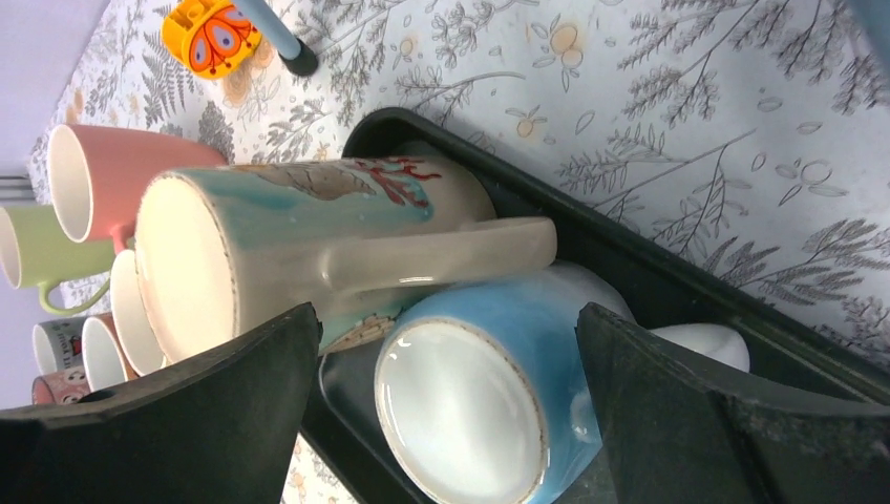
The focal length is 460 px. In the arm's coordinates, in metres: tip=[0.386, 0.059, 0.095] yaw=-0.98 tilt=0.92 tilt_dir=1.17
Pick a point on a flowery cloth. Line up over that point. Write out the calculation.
Flowery cloth: pixel (691, 109)
Where the gripper would land: (450, 311)
Gap right in the image ≈ 0.055 m
Gap up in the image ≈ 0.071 m
Image right, in the arm's axes = (cos(yaw), sin(yaw)) = (cos(-0.98), sin(-0.98)) = (0.557, -0.830)
Image up, in the arm's axes = (-sin(yaw), cos(yaw)) = (0.830, 0.557)
Move = gap right · image right + gap up · image up = 0.055 · (0.557, -0.830) + 0.071 · (0.830, 0.557) = (0.090, -0.006) m
New position = tip + move = (0.386, 0.059) + (0.090, -0.006) = (0.476, 0.053) m
Distance to move = √(0.090² + (-0.006)²) = 0.090 m
Lined up to begin with (within 0.02 m)? 0.090 ≥ 0.02, so no
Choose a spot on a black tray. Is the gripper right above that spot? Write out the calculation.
Black tray: pixel (672, 293)
Where the gripper would land: (450, 311)
Gap right in the image ≈ 0.052 m
Gap up in the image ≈ -0.003 m
Image right, in the arm's axes = (cos(yaw), sin(yaw)) = (cos(-0.98), sin(-0.98)) = (0.557, -0.830)
Image up, in the arm's axes = (-sin(yaw), cos(yaw)) = (0.830, 0.557)
Move = gap right · image right + gap up · image up = 0.052 · (0.557, -0.830) + (-0.003) · (0.830, 0.557) = (0.026, -0.045) m
New position = tip + move = (0.386, 0.059) + (0.026, -0.045) = (0.412, 0.014) m
Distance to move = √(0.026² + (-0.045)²) = 0.052 m
Lined up (within 0.02 m)? 0.052 ≥ 0.02, so no
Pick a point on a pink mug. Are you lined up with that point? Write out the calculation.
Pink mug: pixel (103, 160)
Where the gripper would land: (450, 311)
Gap right in the image ≈ -0.275 m
Gap up in the image ≈ 0.062 m
Image right, in the arm's axes = (cos(yaw), sin(yaw)) = (cos(-0.98), sin(-0.98)) = (0.557, -0.830)
Image up, in the arm's axes = (-sin(yaw), cos(yaw)) = (0.830, 0.557)
Move = gap right · image right + gap up · image up = -0.275 · (0.557, -0.830) + 0.062 · (0.830, 0.557) = (-0.102, 0.263) m
New position = tip + move = (0.386, 0.059) + (-0.102, 0.263) = (0.284, 0.322) m
Distance to move = √((-0.102)² + 0.263²) = 0.282 m
Lined up (within 0.02 m)? 0.282 ≥ 0.02, so no
